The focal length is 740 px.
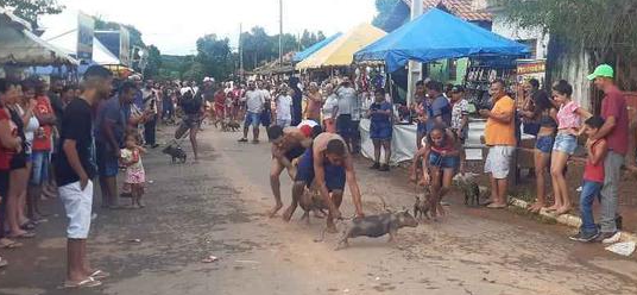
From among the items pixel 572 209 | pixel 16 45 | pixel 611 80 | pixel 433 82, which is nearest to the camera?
pixel 611 80

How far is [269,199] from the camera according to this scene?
35.5 feet

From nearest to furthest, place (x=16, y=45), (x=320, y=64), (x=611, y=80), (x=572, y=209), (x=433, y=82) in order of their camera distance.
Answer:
(x=611, y=80)
(x=572, y=209)
(x=433, y=82)
(x=16, y=45)
(x=320, y=64)

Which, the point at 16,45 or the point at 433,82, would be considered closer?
the point at 433,82

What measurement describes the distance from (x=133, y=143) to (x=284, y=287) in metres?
5.22

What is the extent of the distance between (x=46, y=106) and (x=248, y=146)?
9.63m

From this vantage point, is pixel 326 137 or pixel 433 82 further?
pixel 433 82

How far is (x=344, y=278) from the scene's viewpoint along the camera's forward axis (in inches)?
252

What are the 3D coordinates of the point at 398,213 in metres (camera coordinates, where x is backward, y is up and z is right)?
(-7.85, -0.70, 0.86)

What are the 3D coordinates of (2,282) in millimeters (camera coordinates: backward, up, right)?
(-6528, -1154, -2681)

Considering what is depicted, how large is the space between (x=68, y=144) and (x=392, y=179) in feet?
26.0

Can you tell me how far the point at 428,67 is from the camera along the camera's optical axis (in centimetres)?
2181

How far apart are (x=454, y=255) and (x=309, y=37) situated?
62.7 m

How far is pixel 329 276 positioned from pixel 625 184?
7.45 meters

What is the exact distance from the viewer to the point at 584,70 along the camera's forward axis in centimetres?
1588

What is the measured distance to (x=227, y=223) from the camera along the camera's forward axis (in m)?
9.05

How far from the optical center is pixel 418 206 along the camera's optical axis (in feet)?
29.6

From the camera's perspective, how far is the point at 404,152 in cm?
1502

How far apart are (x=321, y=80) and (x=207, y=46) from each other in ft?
110

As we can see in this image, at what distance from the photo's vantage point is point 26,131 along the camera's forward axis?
8.81 meters

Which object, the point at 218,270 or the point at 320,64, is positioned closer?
the point at 218,270

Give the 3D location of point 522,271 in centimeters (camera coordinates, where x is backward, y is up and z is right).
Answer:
(-665, -114, 187)

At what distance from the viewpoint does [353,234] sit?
7.47 meters
